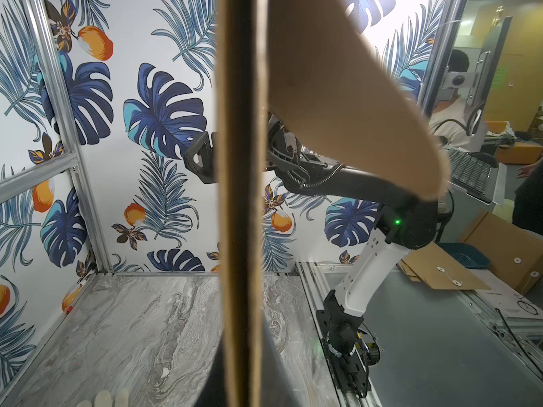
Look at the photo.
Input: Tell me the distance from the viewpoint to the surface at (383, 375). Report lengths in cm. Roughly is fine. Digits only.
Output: 60
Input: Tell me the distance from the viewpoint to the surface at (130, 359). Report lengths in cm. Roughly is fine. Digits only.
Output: 55
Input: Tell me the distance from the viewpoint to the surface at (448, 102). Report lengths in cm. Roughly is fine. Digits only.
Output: 68
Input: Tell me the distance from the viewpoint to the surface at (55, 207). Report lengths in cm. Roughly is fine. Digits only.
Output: 59
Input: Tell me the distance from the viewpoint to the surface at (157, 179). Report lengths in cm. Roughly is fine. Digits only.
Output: 71
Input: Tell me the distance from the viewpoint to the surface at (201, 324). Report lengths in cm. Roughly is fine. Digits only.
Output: 66
